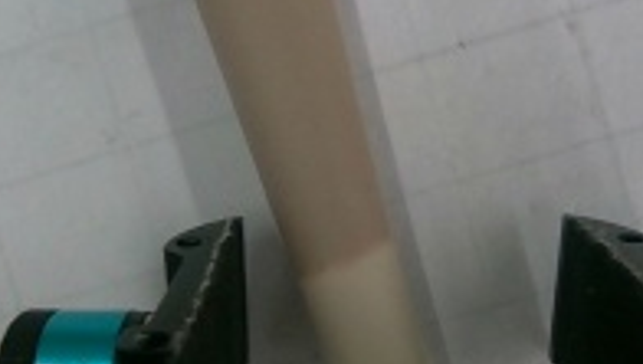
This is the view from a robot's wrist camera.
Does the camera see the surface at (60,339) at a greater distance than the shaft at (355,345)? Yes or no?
No
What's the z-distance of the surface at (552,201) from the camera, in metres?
I'd say 0.109 metres.
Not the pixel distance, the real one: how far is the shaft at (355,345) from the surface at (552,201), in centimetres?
Somewhere around 3.8 centimetres.
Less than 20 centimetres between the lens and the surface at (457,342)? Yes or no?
Yes
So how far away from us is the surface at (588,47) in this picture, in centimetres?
It's about 10.9 centimetres away.
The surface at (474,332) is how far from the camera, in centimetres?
The depth is 10.8 centimetres.
